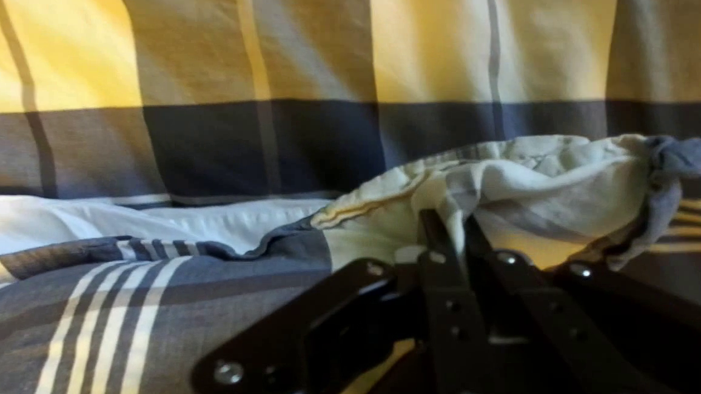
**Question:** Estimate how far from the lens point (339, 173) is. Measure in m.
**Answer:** around 0.292 m

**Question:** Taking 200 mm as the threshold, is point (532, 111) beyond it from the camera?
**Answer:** yes

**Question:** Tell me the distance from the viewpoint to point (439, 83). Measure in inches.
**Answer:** around 10.8 in

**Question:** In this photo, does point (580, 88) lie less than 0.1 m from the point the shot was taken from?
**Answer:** no

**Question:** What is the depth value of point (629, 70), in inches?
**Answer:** around 10.6 in

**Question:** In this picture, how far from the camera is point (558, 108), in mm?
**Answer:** around 276 mm

